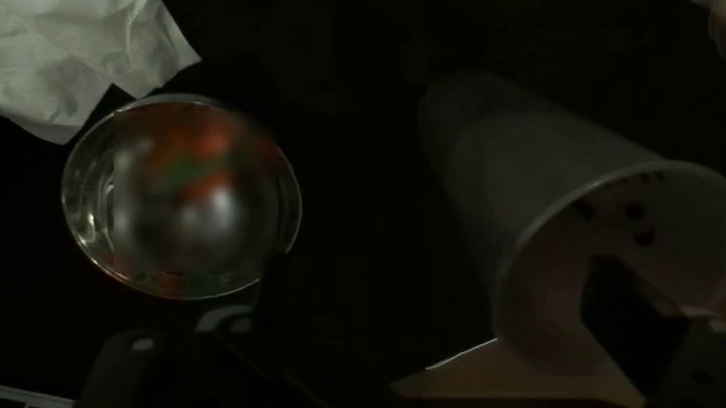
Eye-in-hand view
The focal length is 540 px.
<question>Identify whichever of the tall cup near x=507, y=164 and the small metal bowl near x=184, y=194 lies farther from the camera.</question>
<answer>The small metal bowl</answer>
<question>Would you mind estimating how wide the small metal bowl near x=184, y=194 is, in millimeters?</question>
<answer>118 millimeters</answer>
